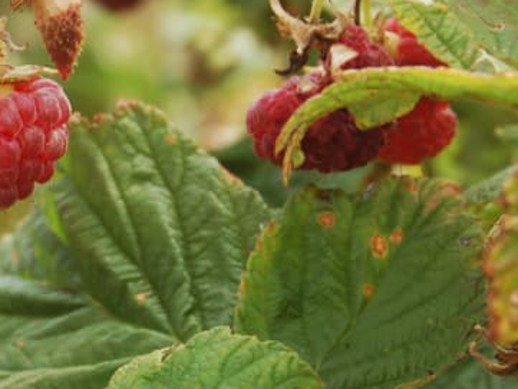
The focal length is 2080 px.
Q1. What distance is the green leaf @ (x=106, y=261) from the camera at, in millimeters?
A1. 258 mm

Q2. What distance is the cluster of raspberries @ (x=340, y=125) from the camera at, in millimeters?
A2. 232 mm

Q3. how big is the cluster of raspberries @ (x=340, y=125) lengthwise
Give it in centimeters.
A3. 2.3 cm

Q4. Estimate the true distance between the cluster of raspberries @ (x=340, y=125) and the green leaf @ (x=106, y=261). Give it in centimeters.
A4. 4.1 cm

